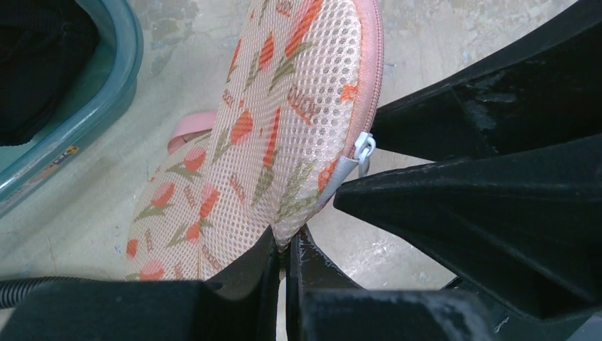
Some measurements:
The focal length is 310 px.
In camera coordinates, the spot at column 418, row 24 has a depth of 36.7 centimetres.
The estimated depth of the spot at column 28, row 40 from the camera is 25.2 centimetres.
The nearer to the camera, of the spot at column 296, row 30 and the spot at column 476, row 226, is the spot at column 476, row 226.
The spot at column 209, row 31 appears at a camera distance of 33.0 centimetres.
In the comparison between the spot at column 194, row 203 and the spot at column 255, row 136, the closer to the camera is the spot at column 255, row 136.
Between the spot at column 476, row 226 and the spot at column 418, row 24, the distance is 34.7 centimetres.
